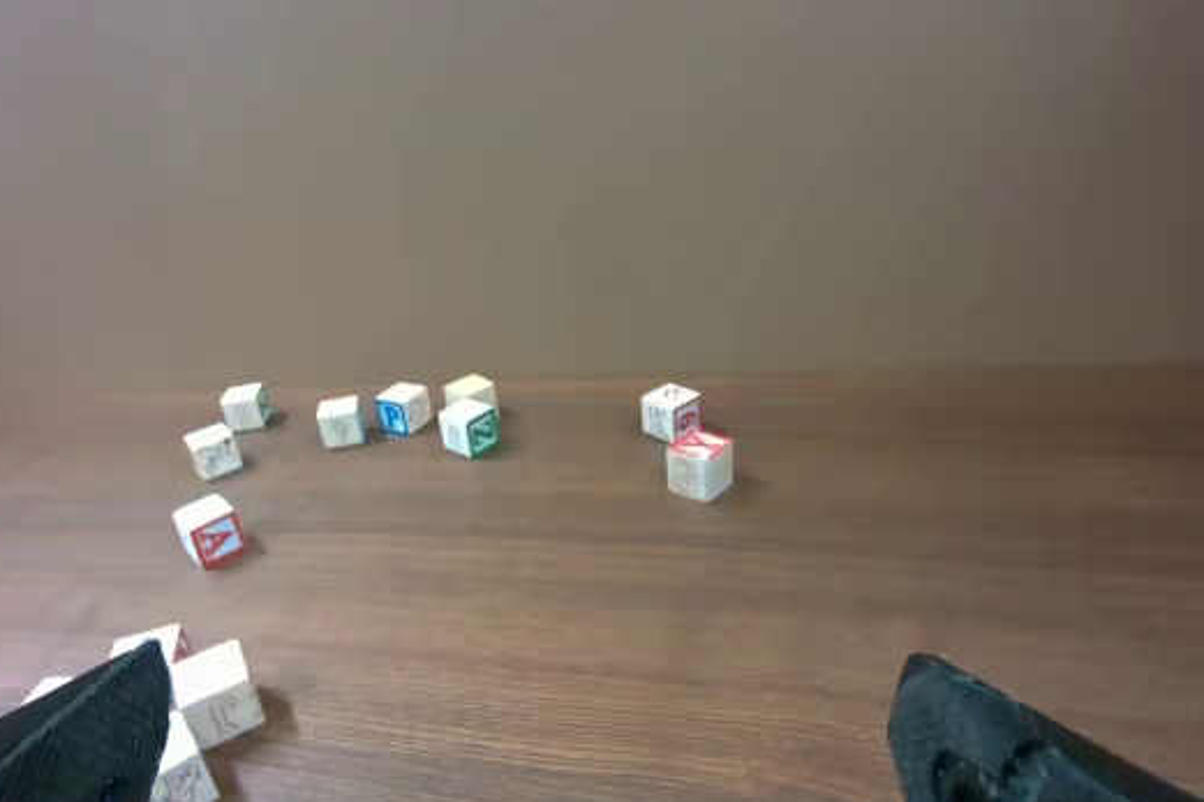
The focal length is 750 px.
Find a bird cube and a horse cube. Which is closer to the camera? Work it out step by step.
Bird cube: at (673, 403), depth ≈ 50.9 cm
Horse cube: at (206, 521), depth ≈ 44.9 cm
Depths: 44.9 < 50.9
Answer: horse cube
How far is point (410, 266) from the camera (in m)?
0.633
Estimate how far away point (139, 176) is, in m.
0.647
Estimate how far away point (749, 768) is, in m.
0.286
